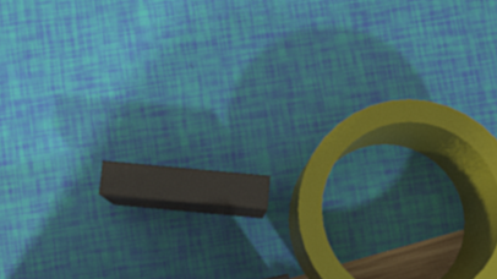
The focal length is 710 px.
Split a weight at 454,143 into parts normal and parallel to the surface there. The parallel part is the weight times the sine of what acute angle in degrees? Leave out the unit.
90
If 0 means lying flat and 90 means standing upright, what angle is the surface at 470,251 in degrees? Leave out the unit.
90
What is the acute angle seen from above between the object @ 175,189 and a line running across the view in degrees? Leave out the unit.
5
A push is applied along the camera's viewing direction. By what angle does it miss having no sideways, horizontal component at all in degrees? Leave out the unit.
12
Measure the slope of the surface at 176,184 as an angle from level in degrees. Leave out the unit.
0
